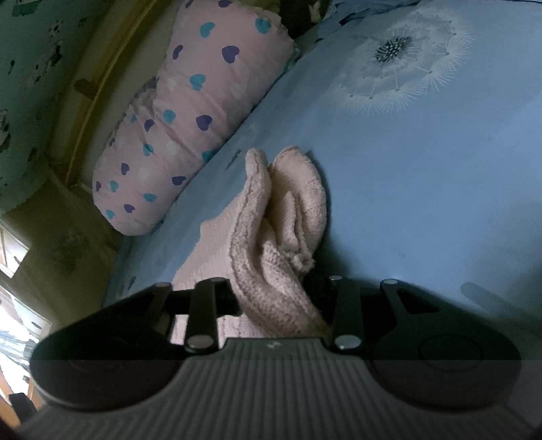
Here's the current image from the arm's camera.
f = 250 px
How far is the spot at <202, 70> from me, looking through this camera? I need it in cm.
51.7
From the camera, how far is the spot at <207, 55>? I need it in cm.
49.9
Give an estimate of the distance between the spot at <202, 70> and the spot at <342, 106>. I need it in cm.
43.9
